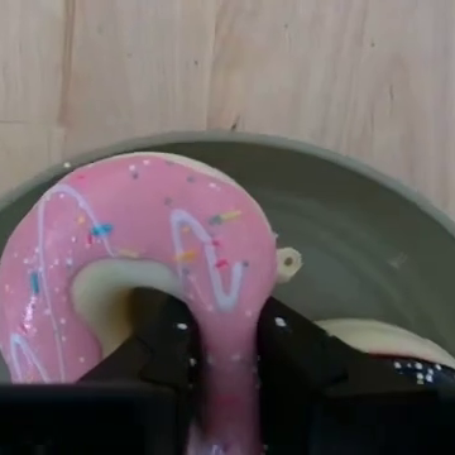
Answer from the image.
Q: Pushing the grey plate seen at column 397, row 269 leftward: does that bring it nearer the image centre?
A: yes
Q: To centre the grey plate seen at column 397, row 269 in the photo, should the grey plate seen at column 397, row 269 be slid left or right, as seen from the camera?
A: left
